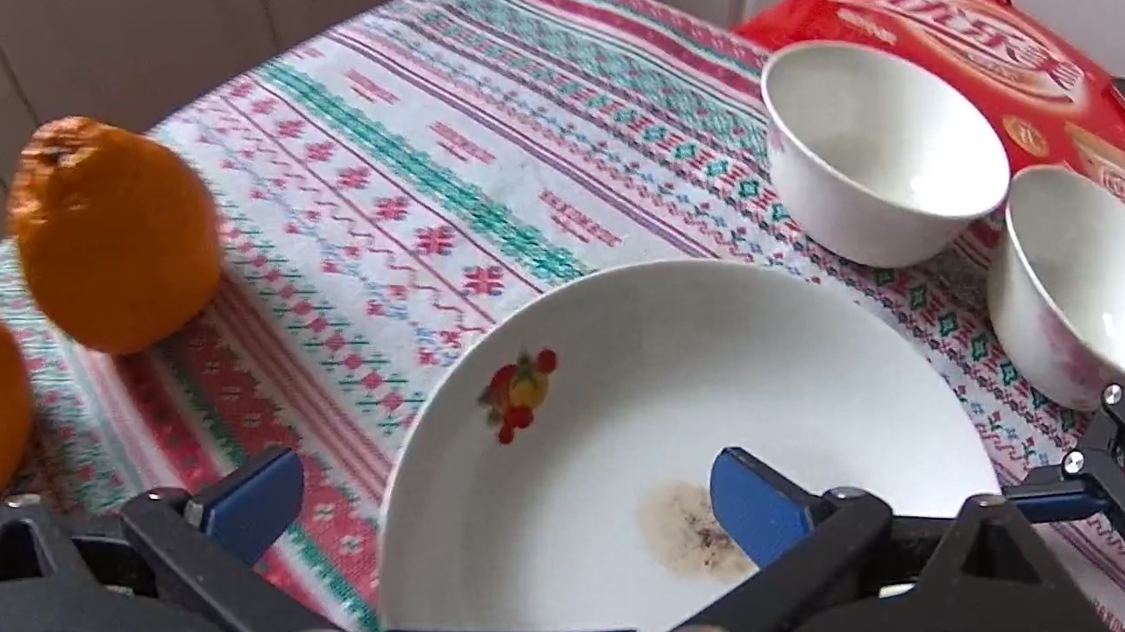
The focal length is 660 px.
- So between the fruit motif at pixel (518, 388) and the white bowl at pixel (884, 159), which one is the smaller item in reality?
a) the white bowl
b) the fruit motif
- b
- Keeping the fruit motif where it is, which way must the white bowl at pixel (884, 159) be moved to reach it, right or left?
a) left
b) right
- a
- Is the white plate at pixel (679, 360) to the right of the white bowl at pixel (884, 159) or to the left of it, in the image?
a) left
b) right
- a
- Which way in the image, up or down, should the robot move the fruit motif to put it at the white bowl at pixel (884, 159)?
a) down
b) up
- b
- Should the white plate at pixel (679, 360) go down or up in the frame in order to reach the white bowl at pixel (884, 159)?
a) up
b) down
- a
